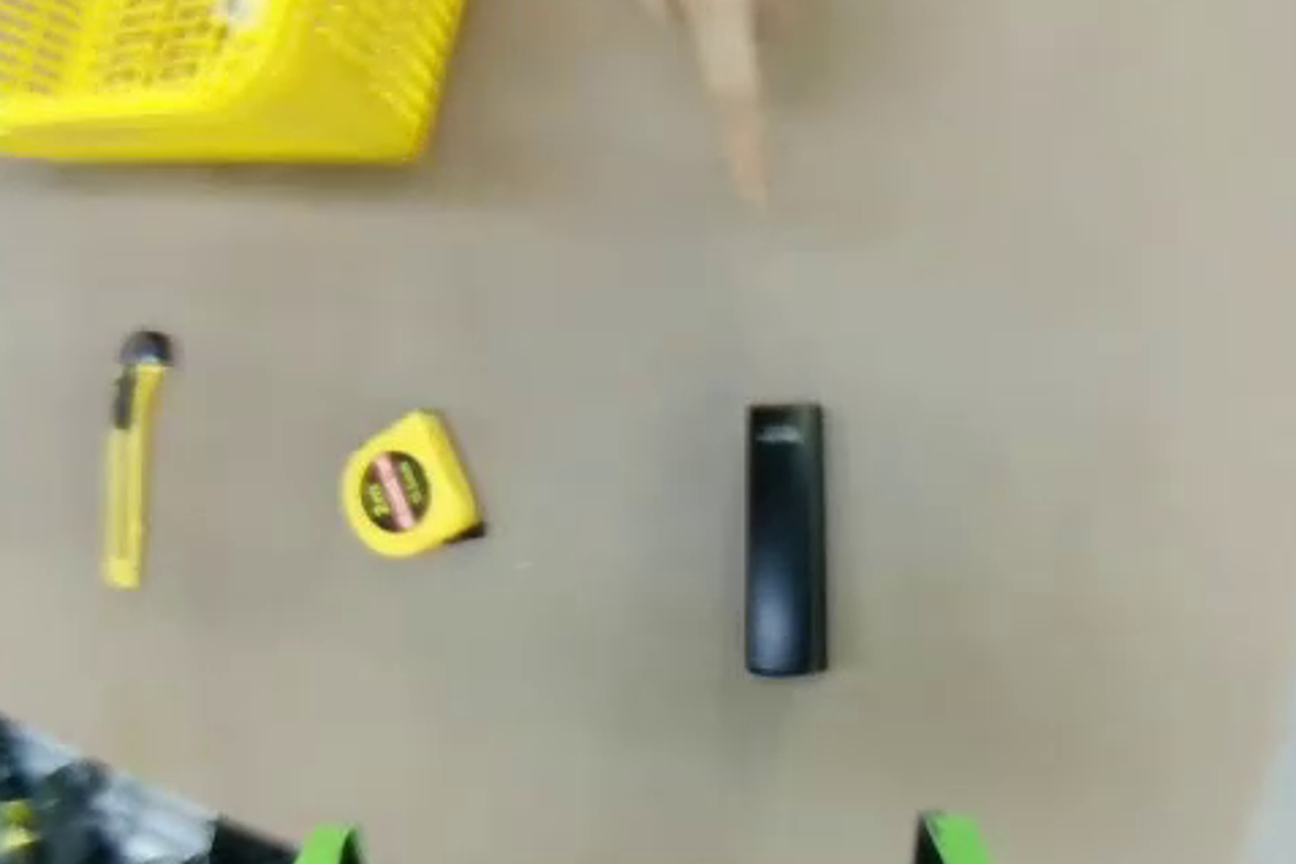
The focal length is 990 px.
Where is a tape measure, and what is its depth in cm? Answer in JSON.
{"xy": [406, 484], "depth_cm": 45.0}
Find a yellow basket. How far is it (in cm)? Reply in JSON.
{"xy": [31, 4], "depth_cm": 45.8}
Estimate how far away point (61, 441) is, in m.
0.52
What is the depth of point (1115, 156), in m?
0.40
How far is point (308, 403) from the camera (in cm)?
48.4
